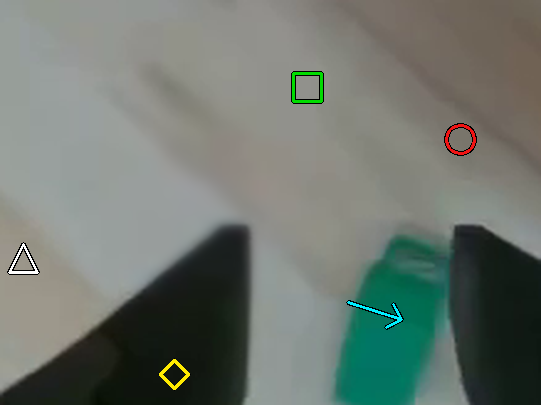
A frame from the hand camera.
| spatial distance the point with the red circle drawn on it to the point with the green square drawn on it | 4 centimetres. |
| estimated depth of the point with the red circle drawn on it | 17 centimetres. |
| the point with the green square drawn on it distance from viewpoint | 18 centimetres. |
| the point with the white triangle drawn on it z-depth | 22 centimetres. |
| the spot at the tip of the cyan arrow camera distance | 17 centimetres. |
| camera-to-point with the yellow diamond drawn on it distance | 7 centimetres. |
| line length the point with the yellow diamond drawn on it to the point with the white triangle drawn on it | 16 centimetres. |
